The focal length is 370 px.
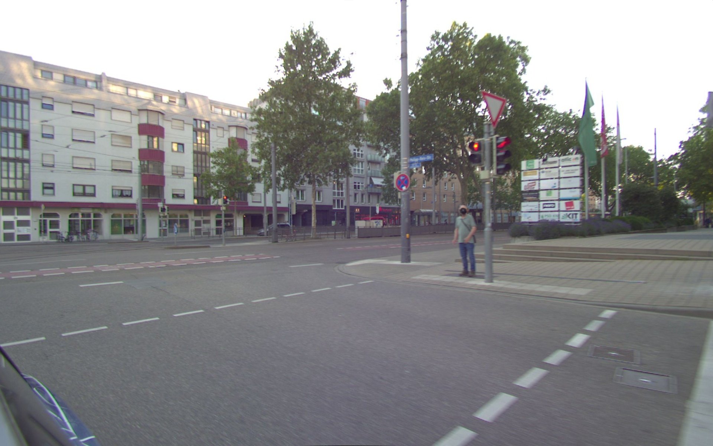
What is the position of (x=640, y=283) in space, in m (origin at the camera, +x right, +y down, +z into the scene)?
(5.72, 1.18, 7.31)

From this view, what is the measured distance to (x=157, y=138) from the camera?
42864mm

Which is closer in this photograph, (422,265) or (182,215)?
(422,265)

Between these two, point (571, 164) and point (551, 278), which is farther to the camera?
point (571, 164)

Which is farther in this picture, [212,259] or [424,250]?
[424,250]

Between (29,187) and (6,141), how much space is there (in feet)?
14.3

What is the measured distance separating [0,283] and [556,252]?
15584mm

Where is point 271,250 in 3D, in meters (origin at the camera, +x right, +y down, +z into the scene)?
(-4.34, 1.52, 20.27)

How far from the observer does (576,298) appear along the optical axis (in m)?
6.43

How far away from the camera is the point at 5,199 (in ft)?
114

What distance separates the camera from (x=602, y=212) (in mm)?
23729

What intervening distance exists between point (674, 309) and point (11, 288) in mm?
13291

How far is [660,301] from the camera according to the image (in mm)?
5772

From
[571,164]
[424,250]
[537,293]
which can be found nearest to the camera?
[537,293]

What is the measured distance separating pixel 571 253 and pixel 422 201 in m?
68.7

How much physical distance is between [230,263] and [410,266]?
7.10 metres

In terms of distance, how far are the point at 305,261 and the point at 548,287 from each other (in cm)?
979

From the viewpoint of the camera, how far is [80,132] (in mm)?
38615

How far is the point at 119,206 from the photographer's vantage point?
131ft

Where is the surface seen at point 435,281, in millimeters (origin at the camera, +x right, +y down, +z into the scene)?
(2017, 1404, 8897)

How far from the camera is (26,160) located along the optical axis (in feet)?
117

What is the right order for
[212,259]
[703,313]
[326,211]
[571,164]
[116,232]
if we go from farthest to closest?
[326,211] → [116,232] → [571,164] → [212,259] → [703,313]

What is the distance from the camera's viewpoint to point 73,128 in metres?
38.1
